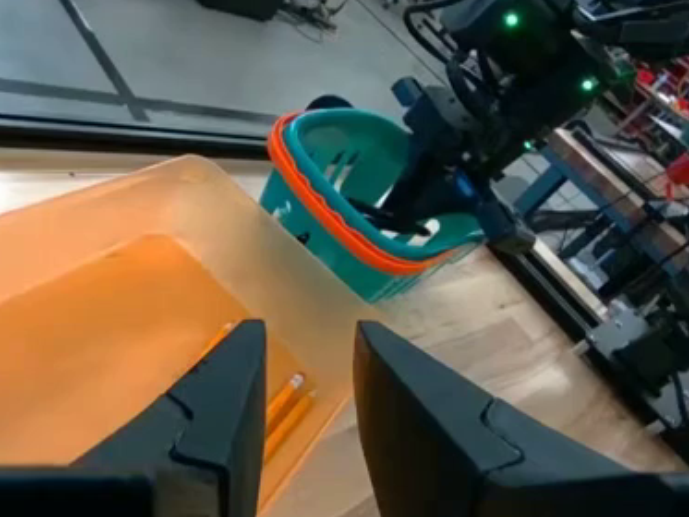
**Question:** Given 70 mm, is point (61, 479) nearer the camera than that?
**Answer:** Yes

**Question:** Need depth of point (311, 23) from the camera. Answer in a sentence.
**Answer:** Point (311, 23) sits about 4332 mm away.

**Question:** Given point (525, 277) and point (377, 355), return the one closer to the camera. Tell me briefly.
**Answer:** Point (377, 355), I think.

